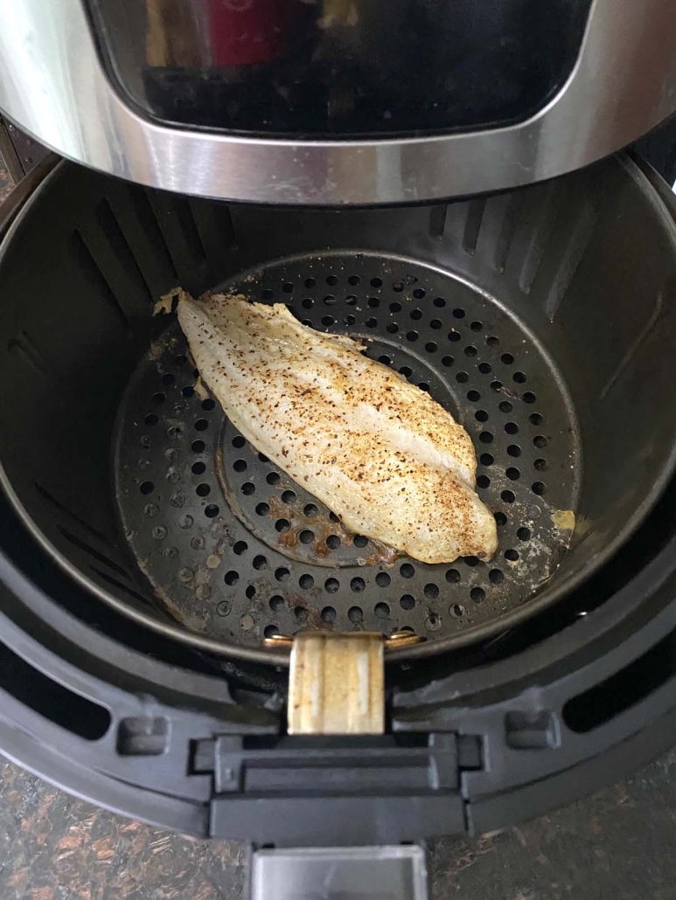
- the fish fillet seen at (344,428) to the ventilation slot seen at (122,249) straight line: 11 centimetres
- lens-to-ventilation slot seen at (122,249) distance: 35 centimetres
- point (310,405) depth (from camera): 35 centimetres
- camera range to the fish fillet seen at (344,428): 35 centimetres
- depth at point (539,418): 35 centimetres
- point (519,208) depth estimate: 35 centimetres
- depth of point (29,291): 31 centimetres
